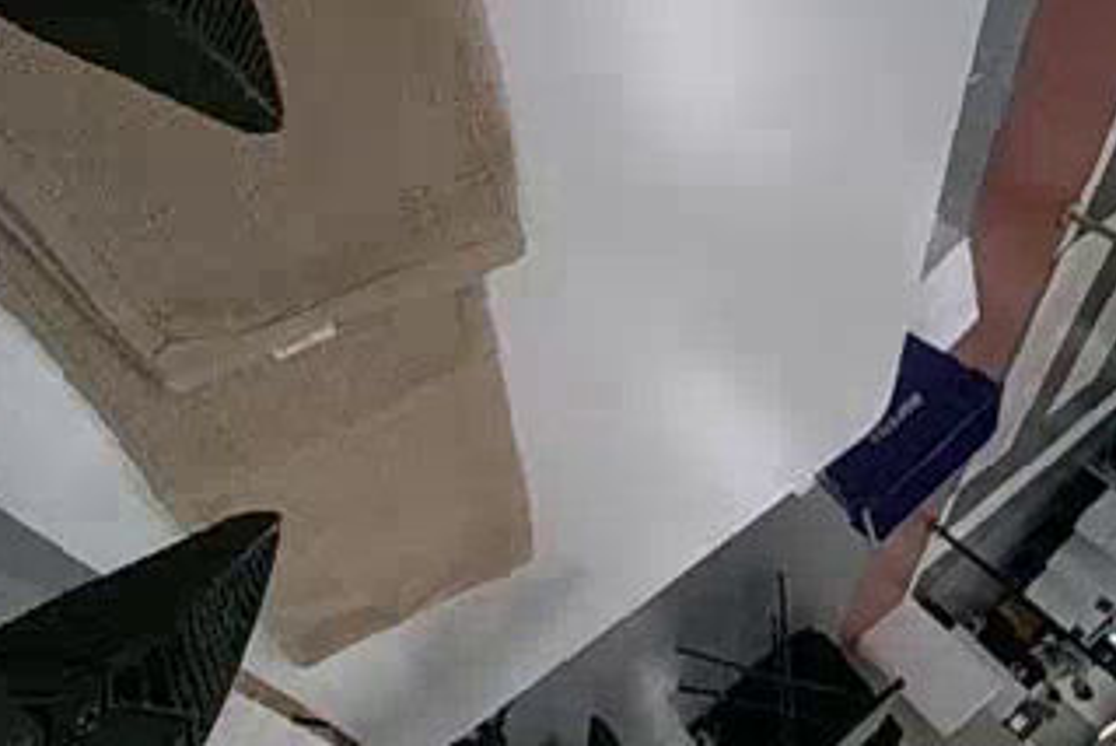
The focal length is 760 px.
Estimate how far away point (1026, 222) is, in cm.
309.0
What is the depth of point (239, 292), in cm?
30.2
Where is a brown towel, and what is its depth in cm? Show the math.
Position in the image: (229, 239)
Edge pixels: (5, 223), (487, 42)
Apparent size = sqrt((487 - 5)**2 + (223 - 42)**2) = 515 px
True size ~ 17.9 cm
Depth = focal length * true size / apparent size = 760 * 17.9 / 515 = 26.4 cm
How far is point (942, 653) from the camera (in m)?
5.569
